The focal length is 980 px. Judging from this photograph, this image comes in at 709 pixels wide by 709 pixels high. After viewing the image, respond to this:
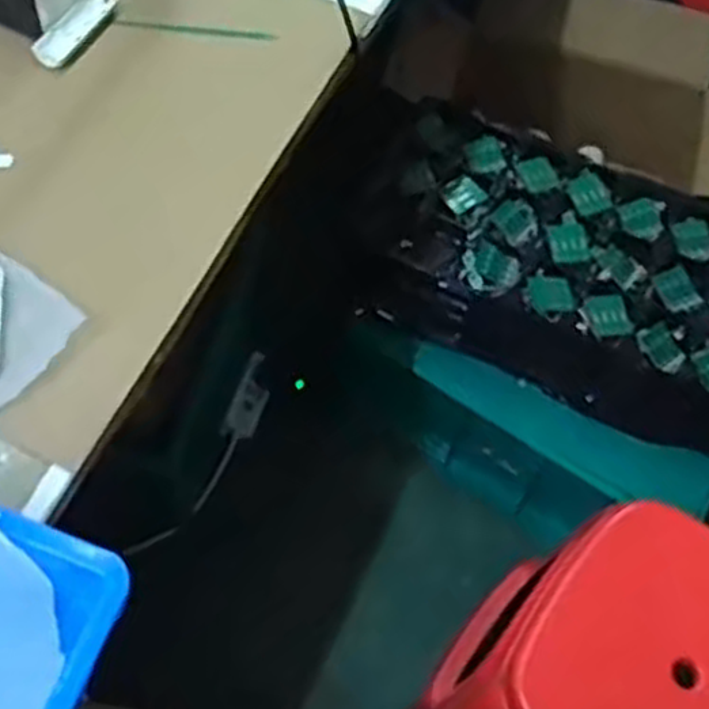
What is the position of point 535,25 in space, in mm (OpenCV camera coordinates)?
(297, -539, 1567)

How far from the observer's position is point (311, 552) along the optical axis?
57.52 inches

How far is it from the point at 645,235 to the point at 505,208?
0.18m

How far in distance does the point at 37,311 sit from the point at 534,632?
0.55 metres

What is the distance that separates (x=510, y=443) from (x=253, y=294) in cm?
43.5

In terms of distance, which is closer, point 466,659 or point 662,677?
point 662,677

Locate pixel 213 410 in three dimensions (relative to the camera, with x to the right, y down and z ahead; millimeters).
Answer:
(-205, 80, 1445)

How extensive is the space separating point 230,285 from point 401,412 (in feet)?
1.04

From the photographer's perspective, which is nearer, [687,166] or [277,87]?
[277,87]

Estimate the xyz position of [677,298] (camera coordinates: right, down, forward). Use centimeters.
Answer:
(40.2, -7.1, 122.8)

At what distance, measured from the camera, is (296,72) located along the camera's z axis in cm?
89.5

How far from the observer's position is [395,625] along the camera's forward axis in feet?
4.76

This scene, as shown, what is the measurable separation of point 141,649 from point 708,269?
2.948 feet

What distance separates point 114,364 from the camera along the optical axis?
727 mm

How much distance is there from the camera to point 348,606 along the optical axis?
4.773 feet

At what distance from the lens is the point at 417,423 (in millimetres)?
1474

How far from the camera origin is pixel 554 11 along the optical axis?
1550 mm

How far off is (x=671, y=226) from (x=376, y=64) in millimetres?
506

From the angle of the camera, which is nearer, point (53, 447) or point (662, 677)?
point (53, 447)

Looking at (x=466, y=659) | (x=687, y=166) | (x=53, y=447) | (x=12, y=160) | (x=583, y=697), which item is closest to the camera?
(x=53, y=447)

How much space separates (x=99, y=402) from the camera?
0.71 metres

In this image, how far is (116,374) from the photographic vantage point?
72.4cm

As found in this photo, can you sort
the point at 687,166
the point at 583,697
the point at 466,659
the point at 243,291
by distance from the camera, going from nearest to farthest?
the point at 583,697
the point at 466,659
the point at 243,291
the point at 687,166
